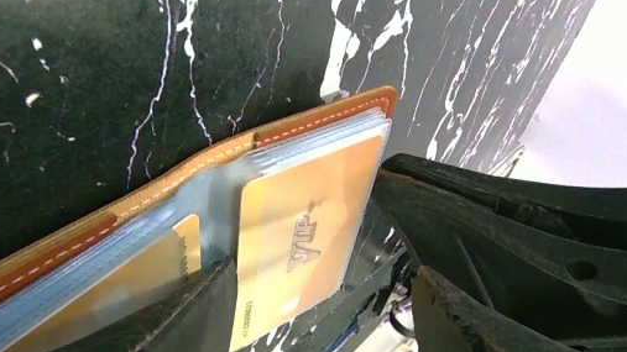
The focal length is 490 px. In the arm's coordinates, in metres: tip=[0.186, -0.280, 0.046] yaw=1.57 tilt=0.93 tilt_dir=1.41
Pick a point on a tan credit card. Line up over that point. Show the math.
Tan credit card: at (147, 277)
Going straight down, the gripper lands at: (279, 241)
Gap right in the picture ≈ -0.038 m
Gap up in the picture ≈ 0.032 m (measured parallel to the ground, though from here the point appears below the landing spot)
Picture right, in the arm's axes = (cos(yaw), sin(yaw)) = (cos(1.57), sin(1.57)) = (0.001, 1.000)
Picture up, in the arm's axes = (-sin(yaw), cos(yaw)) = (-1.000, 0.001)
Move = gap right * picture right + gap up * picture up = -0.038 * (0.001, 1.000) + 0.032 * (-1.000, 0.001) = (-0.032, -0.038) m
Goal = tip + move = (0.186, -0.280) + (-0.032, -0.038) = (0.154, -0.318) m
Distance to move = sqrt((-0.032)^2 + (-0.038)^2) = 0.050 m
Lined up to begin with (within 0.02 m)? 0.050 >= 0.02, so no
